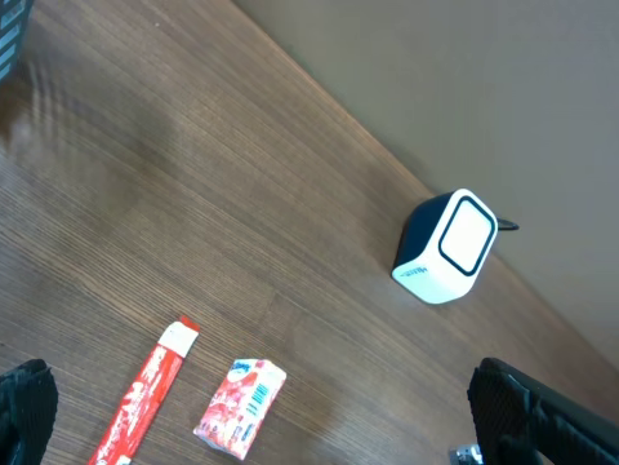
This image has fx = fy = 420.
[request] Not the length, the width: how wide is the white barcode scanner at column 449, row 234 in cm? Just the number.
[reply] 13.8
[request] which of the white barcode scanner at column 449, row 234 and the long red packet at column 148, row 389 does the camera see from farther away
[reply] white barcode scanner
